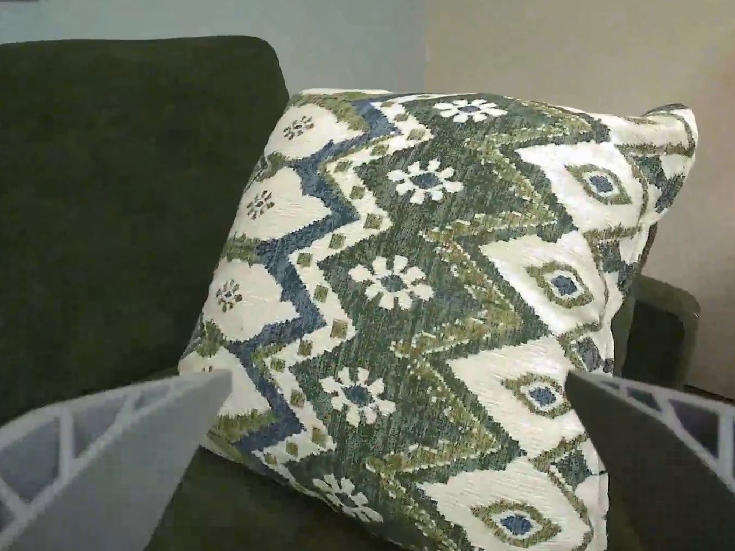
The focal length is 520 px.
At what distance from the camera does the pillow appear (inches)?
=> The camera is 15.0 inches from the pillow.
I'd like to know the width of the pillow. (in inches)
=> My estimate is 13.1 inches.
